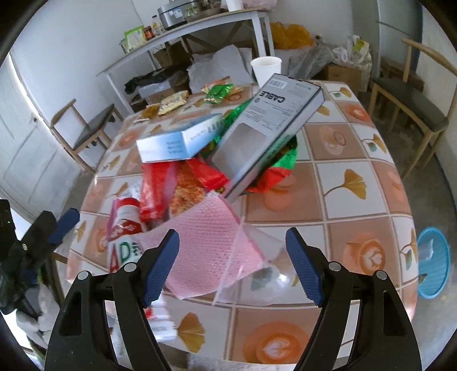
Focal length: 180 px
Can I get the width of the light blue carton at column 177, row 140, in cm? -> about 3 cm
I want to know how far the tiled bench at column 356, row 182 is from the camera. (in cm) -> about 20 cm
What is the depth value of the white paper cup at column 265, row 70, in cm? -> about 33 cm
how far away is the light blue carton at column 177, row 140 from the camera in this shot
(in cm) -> about 17 cm
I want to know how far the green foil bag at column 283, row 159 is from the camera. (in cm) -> about 18 cm
